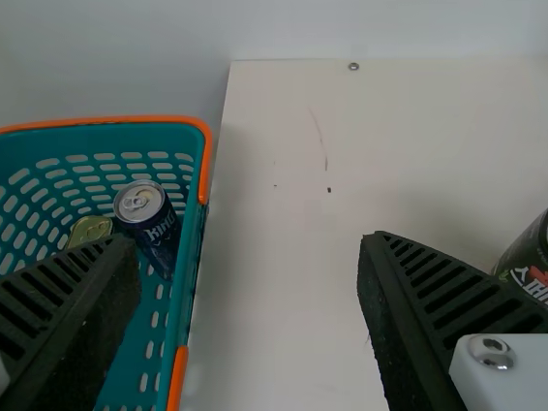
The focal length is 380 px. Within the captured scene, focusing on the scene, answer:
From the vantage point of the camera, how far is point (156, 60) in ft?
1.768

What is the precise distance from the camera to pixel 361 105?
0.474 metres

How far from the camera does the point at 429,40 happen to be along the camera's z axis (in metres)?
0.499

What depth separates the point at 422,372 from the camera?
69 millimetres

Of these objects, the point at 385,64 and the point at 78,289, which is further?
the point at 385,64

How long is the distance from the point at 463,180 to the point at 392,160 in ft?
0.252

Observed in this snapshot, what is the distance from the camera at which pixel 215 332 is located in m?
0.330

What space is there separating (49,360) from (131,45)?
0.537 metres

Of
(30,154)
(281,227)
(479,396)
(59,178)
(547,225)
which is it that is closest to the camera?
(479,396)

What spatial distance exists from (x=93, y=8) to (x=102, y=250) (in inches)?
19.29

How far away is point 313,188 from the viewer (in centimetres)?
40.9

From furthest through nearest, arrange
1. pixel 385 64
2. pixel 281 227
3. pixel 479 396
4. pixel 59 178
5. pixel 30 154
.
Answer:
1. pixel 385 64
2. pixel 59 178
3. pixel 30 154
4. pixel 281 227
5. pixel 479 396

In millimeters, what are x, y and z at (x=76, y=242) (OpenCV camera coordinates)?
(-263, 50, 501)

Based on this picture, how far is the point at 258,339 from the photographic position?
1.065ft

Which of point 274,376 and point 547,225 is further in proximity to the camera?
point 274,376

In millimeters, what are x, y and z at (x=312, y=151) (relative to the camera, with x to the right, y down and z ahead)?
(44, -62, 437)

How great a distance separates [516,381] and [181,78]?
1.884ft

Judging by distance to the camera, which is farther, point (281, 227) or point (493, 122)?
point (493, 122)

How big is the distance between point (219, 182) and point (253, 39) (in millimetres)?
219

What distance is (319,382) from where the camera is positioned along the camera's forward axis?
30.3cm

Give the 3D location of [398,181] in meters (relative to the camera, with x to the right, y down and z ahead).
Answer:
(0.134, -0.025, 0.407)

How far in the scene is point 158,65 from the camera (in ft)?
1.791

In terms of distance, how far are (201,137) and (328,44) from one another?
0.801 feet
